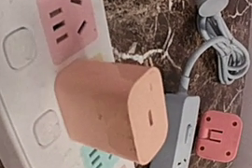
The pink plug seen at <114, 111> has a width of 5.1 centimetres.
The pink plug seen at <114, 111> has a depth from the camera of 12.8 centimetres.
